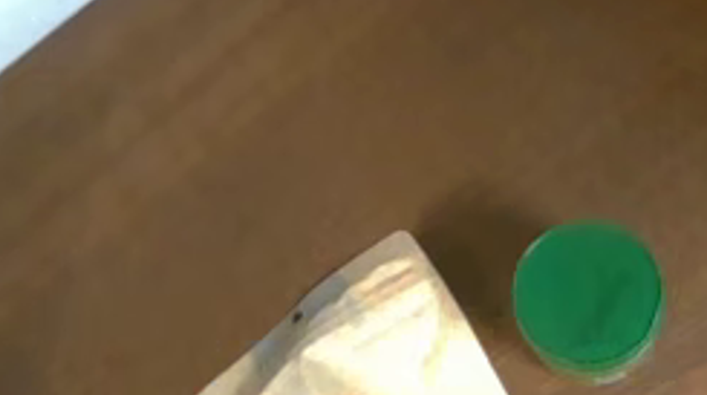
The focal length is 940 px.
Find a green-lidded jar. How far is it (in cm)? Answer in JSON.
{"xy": [590, 283], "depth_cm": 41.6}
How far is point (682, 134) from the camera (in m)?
0.510
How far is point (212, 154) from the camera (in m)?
0.572
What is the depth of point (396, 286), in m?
0.500
